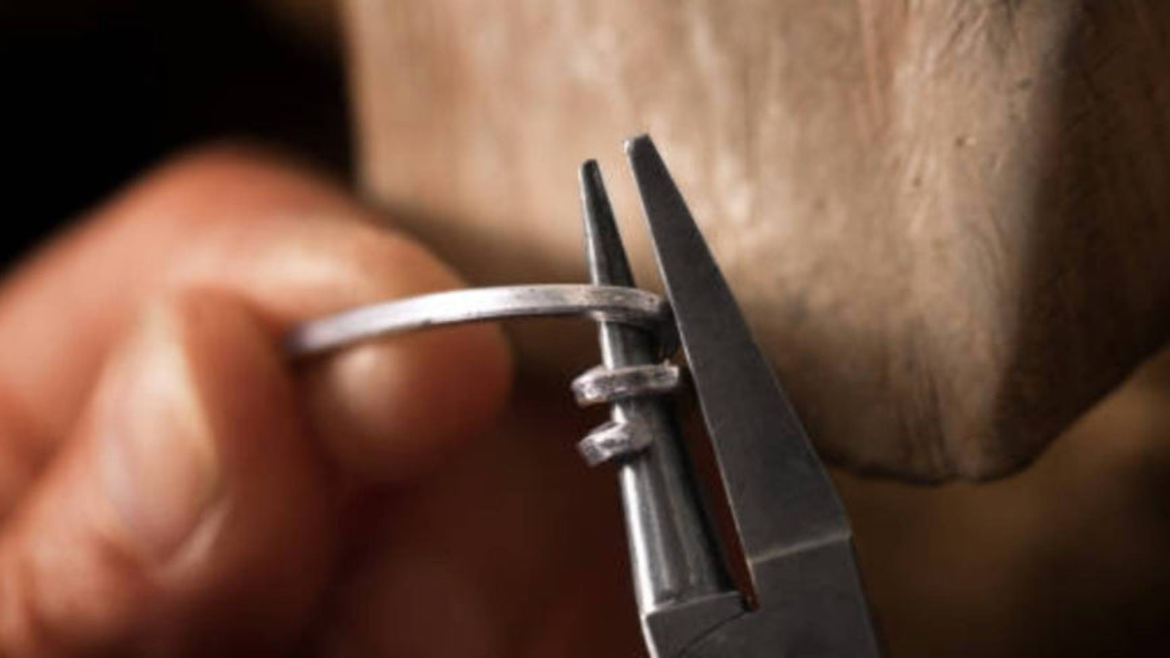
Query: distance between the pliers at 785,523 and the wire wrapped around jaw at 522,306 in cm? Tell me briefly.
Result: Straight line: 2.0 cm.
